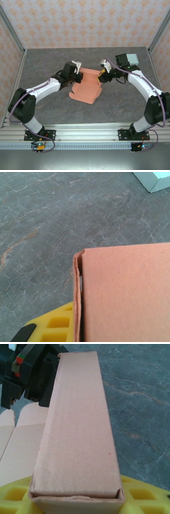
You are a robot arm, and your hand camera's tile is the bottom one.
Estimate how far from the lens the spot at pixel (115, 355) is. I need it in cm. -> The spot at pixel (115, 355) is at a depth of 41.0 centimeters.
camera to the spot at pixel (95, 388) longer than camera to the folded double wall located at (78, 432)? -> yes
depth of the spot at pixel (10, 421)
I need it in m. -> Relative to the camera, the spot at pixel (10, 421) sits at a depth of 0.238 meters.
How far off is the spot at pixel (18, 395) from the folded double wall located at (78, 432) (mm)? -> The 3D distance between the folded double wall located at (78, 432) and the spot at pixel (18, 395) comes to 96 millimeters.
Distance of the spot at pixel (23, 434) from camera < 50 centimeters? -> yes
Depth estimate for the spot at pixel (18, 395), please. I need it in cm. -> The spot at pixel (18, 395) has a depth from the camera of 13.8 centimeters.
